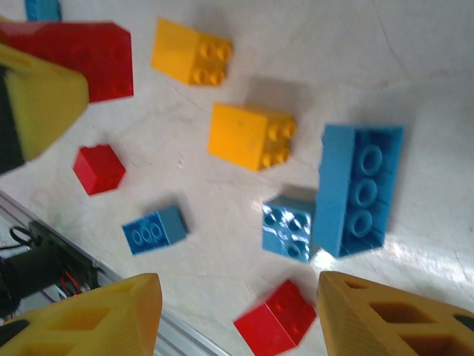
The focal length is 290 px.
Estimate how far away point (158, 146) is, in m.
0.26
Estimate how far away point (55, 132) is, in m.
0.11
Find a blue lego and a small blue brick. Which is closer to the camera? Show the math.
Blue lego: pixel (361, 155), depth ≈ 13.1 cm
Small blue brick: pixel (286, 222), depth ≈ 17.1 cm
Depths: 13.1 < 17.1
Closer to the camera: blue lego
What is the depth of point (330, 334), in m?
0.08
